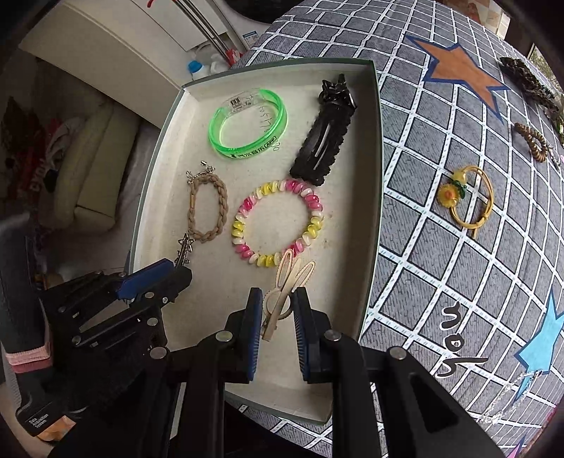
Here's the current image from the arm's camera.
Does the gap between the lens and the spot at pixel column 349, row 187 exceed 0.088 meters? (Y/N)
Y
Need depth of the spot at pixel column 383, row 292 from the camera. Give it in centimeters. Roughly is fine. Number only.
14
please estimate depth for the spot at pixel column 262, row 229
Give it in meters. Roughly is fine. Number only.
0.17
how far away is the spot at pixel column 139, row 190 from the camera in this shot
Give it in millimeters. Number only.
1062
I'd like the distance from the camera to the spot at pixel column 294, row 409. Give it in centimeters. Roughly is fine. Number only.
13
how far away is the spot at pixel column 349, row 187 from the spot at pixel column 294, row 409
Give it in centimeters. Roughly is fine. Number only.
18
